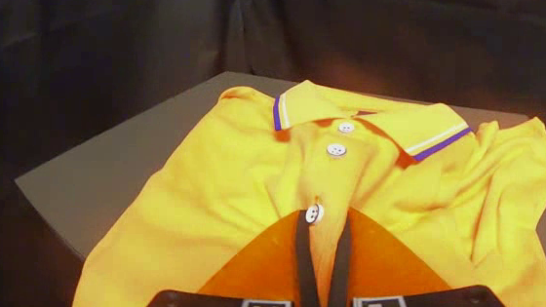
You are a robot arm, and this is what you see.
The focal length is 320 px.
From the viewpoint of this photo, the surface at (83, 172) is 25.1 cm away.
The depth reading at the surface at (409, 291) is 8.2 cm.
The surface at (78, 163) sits 26.2 cm from the camera.
